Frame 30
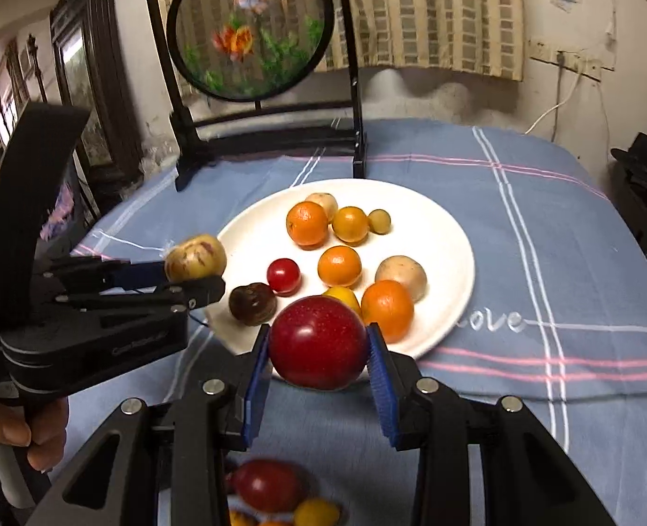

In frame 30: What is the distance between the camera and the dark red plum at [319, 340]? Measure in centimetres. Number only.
9.5
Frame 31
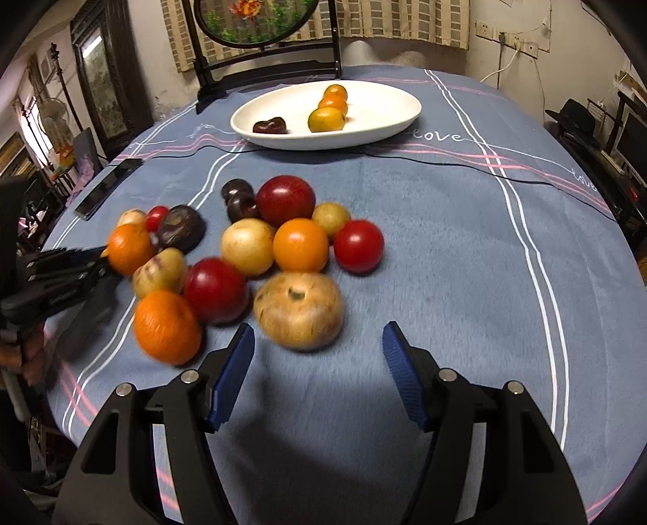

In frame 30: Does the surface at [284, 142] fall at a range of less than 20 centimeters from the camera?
no
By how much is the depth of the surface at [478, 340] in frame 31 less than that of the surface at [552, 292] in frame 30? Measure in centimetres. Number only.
9.6
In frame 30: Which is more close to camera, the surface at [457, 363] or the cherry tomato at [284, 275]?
surface at [457, 363]
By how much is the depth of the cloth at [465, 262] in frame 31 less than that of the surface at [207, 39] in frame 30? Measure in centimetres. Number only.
20.7
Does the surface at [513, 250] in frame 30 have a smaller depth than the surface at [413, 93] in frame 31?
yes
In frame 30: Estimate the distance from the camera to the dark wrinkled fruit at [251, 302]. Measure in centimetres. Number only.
23.4
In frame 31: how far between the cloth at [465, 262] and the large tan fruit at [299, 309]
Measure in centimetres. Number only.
11.6
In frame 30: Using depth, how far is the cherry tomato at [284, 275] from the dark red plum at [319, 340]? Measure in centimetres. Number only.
16.3
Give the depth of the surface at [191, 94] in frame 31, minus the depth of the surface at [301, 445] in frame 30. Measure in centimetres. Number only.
92.1
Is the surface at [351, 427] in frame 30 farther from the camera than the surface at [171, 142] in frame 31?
no
